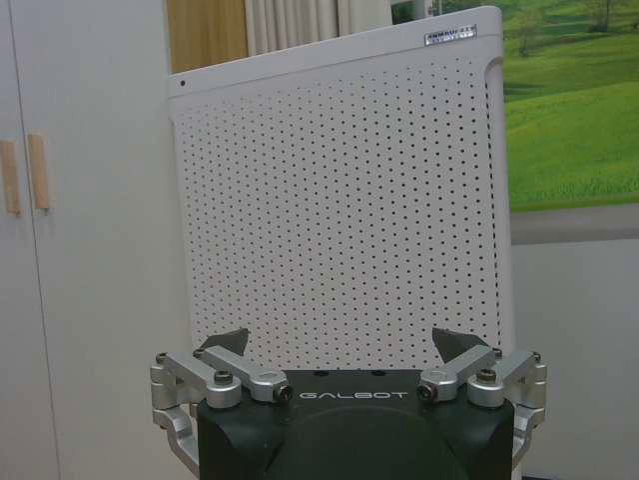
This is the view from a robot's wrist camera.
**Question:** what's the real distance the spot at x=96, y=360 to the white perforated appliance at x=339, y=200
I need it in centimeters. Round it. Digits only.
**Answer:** 64

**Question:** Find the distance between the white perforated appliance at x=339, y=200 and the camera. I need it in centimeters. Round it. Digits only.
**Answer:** 60

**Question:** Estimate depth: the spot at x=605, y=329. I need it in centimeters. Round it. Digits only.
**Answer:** 97

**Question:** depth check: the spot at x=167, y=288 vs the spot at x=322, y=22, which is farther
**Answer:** spot at x=322, y=22

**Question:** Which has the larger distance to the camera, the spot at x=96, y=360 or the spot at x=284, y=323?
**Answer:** spot at x=96, y=360

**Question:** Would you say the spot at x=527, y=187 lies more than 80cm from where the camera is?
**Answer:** Yes

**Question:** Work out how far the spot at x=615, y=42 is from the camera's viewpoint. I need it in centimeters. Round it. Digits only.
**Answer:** 92

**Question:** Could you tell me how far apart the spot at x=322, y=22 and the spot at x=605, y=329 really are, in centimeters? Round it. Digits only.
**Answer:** 104

